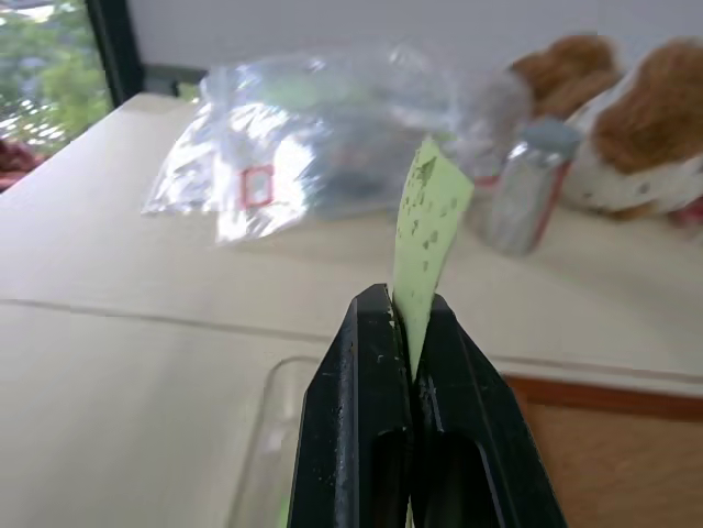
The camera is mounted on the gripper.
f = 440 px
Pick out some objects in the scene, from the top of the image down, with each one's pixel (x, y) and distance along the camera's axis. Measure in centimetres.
- brown white plush toy: [640, 153]; 33.1 cm
- silver can: [526, 195]; 32.6 cm

